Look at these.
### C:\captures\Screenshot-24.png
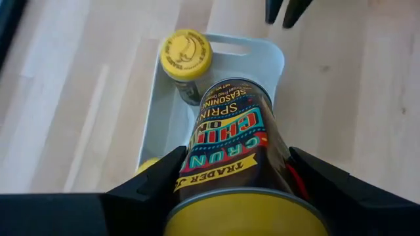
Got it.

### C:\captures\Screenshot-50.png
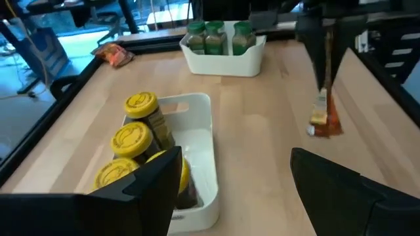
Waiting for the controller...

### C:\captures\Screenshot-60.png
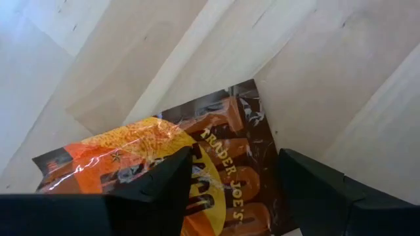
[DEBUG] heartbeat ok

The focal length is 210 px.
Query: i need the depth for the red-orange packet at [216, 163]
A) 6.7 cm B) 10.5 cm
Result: B
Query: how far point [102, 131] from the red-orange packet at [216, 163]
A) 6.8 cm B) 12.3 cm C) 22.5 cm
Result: A
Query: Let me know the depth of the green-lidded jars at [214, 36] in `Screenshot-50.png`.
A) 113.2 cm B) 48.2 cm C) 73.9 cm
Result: B
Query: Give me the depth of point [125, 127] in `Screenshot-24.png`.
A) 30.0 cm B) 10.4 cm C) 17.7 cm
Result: A
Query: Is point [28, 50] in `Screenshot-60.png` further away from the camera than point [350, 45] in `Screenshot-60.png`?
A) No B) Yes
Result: B
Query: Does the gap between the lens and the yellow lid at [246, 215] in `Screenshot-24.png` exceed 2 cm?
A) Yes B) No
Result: A
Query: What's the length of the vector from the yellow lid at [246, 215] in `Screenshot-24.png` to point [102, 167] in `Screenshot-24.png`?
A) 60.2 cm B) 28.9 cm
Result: B
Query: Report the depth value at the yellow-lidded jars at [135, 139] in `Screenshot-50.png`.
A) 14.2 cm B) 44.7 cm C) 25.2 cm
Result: C
